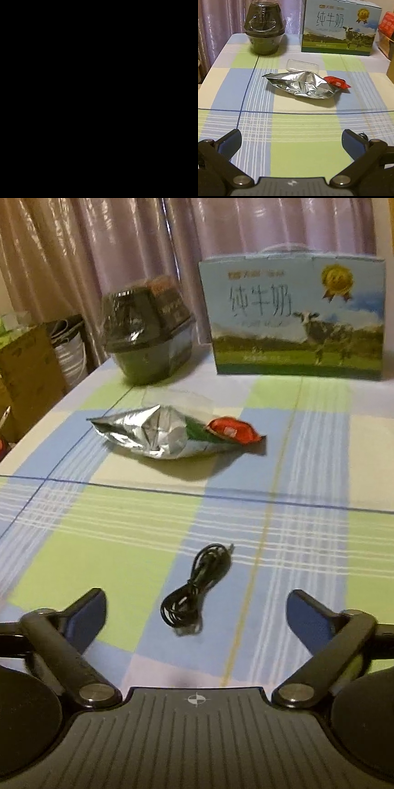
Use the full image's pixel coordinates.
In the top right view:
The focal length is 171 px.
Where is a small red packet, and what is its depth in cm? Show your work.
Location: (337, 83)
Opposite edges: (323, 77), (350, 87)
Size in pixels = √((350 − 323)² + (87 − 77)²) = 29 px
Actual size ≈ 7.3 cm
Depth = focal length × actual size ÷ size in pixels = 171 × 7.3 ÷ 29 = 43.0 cm
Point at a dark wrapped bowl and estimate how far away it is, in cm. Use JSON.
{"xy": [264, 29], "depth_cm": 47.7}
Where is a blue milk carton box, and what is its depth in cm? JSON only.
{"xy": [340, 25], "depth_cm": 52.5}
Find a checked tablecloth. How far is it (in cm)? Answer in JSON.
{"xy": [295, 127], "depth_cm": 34.1}
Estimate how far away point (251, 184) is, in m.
0.058
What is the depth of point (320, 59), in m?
0.561
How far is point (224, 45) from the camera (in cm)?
149.8
